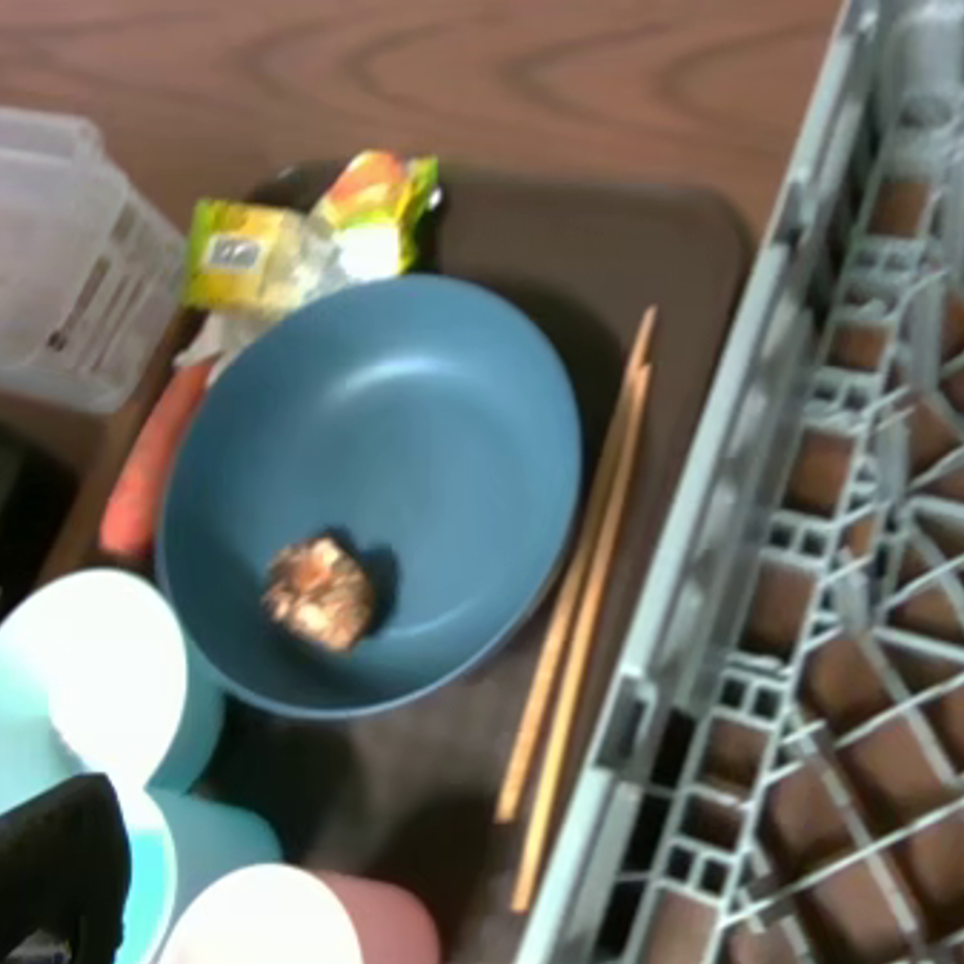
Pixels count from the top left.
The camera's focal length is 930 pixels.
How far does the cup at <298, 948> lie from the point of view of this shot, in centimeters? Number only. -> 30.6
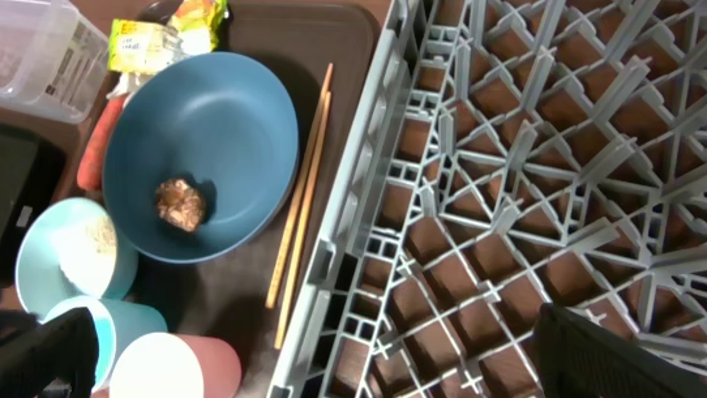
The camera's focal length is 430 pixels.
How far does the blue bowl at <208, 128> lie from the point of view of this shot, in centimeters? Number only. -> 44.2
